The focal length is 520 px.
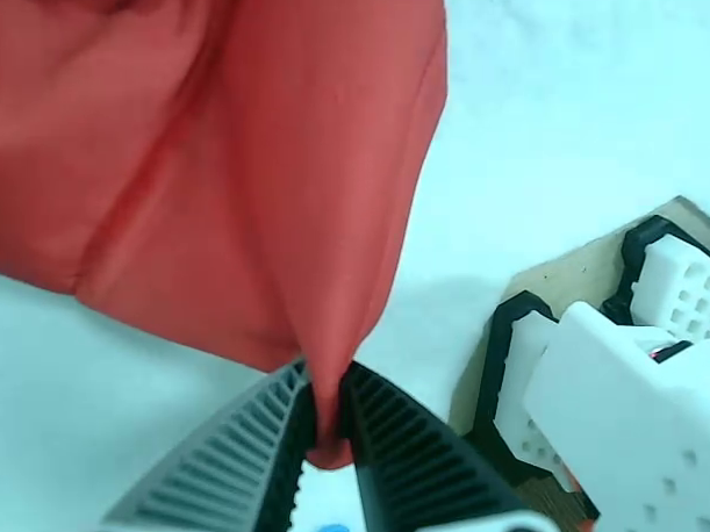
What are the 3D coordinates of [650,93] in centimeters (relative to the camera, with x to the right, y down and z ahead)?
(9.2, -5.4, 16.3)

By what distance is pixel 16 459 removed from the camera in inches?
6.65

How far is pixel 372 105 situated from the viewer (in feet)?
0.390

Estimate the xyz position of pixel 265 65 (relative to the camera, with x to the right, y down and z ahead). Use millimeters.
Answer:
(-21, -46, 122)

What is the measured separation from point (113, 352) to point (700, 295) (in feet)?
0.639

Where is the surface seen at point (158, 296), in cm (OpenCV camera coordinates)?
(-5.3, 0.8, 14.3)

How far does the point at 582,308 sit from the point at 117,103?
14.2 centimetres

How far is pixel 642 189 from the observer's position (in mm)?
178

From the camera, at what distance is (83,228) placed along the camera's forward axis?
134 millimetres

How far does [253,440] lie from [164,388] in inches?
3.35

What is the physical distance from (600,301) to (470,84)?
0.102 m

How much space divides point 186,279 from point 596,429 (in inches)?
4.80

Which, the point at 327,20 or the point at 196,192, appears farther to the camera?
the point at 196,192

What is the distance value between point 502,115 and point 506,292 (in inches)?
2.48

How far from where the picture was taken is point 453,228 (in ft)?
0.552

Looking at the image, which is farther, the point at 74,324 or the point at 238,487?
the point at 74,324

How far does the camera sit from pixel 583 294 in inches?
7.74

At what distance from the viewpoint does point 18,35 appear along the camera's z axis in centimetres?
11.6

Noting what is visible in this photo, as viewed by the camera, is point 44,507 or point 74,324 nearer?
point 74,324

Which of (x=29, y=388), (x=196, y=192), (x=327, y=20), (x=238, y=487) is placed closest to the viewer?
(x=238, y=487)

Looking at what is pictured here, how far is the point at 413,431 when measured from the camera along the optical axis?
0.101 metres

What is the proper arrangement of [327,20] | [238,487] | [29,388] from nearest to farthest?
[238,487], [327,20], [29,388]

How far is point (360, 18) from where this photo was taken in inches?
4.49
